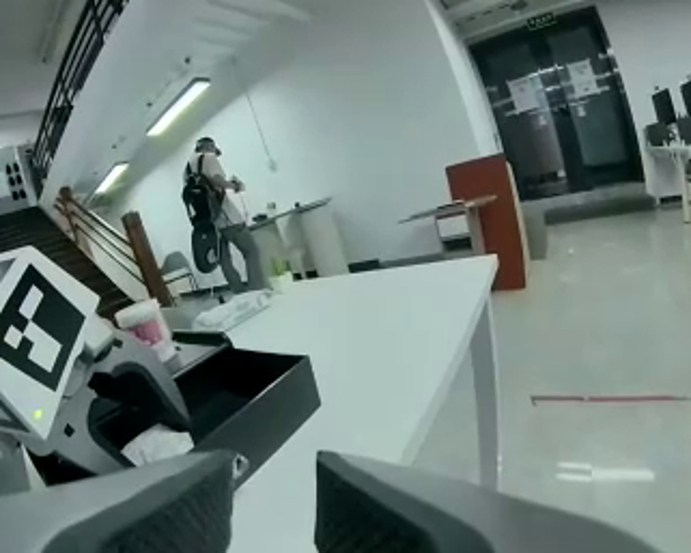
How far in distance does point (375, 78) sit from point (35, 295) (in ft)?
10.06

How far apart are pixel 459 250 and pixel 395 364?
7.034ft

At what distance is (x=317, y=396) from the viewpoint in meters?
0.31

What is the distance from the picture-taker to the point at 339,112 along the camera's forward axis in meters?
2.87

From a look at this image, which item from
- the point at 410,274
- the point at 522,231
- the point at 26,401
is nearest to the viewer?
the point at 26,401

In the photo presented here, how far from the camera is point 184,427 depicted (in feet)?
0.80

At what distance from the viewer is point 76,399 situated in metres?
0.16

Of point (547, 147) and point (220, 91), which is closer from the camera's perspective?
point (220, 91)

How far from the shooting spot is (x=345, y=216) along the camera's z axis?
3155 millimetres

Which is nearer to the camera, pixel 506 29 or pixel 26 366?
pixel 26 366

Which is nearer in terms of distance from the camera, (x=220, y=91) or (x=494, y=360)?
(x=494, y=360)

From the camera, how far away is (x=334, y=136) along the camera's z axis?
9.707 feet

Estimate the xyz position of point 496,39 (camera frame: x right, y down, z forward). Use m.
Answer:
(2.251, -3.299, 4.025)

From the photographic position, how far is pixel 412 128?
2634 mm

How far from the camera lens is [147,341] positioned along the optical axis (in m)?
0.33

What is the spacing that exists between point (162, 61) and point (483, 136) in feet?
10.13

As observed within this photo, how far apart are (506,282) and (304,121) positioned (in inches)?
91.96

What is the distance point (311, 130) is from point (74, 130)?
9.707ft

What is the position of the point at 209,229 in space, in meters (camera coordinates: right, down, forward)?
(-1.179, -0.433, 2.674)

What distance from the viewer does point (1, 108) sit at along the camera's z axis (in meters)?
3.28

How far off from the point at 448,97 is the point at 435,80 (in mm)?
175

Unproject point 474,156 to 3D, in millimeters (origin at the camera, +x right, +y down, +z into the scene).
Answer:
(1028, -935, 2492)

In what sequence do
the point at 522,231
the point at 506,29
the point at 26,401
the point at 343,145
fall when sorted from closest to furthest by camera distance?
the point at 26,401
the point at 522,231
the point at 343,145
the point at 506,29
